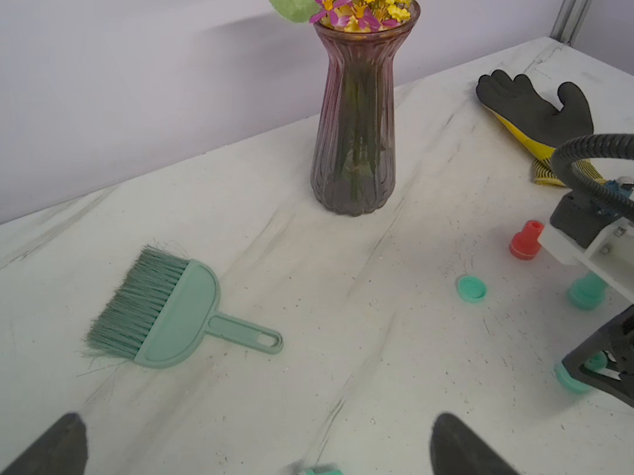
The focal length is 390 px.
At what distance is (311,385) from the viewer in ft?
1.21

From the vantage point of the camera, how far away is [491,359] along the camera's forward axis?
0.39m

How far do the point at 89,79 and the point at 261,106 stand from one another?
24.7 centimetres

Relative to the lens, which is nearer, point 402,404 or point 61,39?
point 402,404

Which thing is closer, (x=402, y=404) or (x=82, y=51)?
(x=402, y=404)

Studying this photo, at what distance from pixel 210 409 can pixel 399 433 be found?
16.2 centimetres

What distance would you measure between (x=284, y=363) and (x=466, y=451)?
307 millimetres

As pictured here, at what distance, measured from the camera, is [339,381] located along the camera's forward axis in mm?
372

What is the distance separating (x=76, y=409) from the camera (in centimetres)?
34.7

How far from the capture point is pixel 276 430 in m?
0.34

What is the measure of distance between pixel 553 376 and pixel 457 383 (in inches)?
3.22

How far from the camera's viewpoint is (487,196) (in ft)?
1.70

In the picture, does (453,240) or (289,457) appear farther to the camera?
(453,240)

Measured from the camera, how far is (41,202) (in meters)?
0.52

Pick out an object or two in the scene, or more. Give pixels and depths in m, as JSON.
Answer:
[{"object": "brush", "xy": [159, 307], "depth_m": 0.404}, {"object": "vase", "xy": [357, 111], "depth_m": 0.406}, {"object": "glove", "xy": [542, 116], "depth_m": 0.592}]

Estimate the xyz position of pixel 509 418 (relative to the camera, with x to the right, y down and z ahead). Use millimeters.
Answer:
(154, 138, 358)

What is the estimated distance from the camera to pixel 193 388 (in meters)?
0.36

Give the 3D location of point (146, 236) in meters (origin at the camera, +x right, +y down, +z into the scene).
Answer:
(-0.217, -0.001, 0.474)
